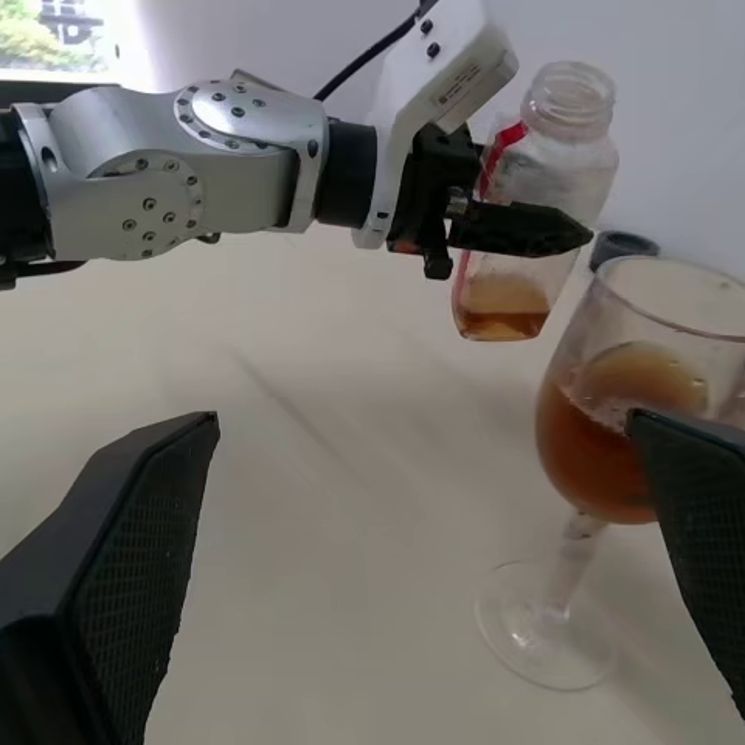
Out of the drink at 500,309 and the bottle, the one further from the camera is the drink.
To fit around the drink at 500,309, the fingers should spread 0.051 m.
